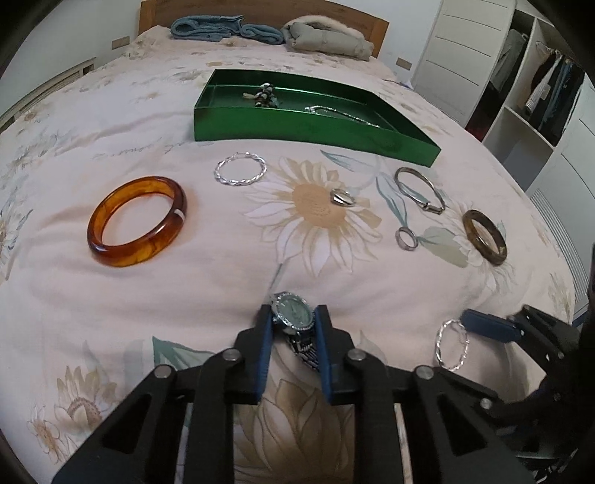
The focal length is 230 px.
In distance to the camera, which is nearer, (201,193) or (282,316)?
(282,316)

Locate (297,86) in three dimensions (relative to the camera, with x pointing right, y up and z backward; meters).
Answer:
(0.005, 0.293, -0.331)

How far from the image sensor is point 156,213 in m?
0.130

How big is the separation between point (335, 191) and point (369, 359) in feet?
0.428

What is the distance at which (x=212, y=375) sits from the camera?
0.217ft

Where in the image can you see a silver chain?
(346, 112)

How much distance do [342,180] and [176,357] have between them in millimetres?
174

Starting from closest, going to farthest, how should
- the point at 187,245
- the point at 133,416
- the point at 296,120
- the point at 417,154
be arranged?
the point at 133,416 → the point at 187,245 → the point at 296,120 → the point at 417,154

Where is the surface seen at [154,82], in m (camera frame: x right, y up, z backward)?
(-0.306, 0.368, -0.326)

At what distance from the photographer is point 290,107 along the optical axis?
0.903ft

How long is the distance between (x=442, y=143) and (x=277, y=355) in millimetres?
498

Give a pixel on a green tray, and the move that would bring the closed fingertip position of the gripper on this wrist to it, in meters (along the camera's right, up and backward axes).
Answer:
[316, 127], offset (0.021, 0.154, -0.067)

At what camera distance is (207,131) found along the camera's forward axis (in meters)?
0.177

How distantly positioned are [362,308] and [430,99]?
2.183 metres

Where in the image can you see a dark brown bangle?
[484,236]

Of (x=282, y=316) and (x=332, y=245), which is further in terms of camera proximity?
(x=332, y=245)

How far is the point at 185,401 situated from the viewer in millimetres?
64

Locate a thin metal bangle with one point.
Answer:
(420, 190)

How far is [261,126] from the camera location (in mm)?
186

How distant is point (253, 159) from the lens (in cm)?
17.6

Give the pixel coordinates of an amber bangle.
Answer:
(136,222)

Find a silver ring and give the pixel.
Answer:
[342, 196]

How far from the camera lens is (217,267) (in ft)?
0.386
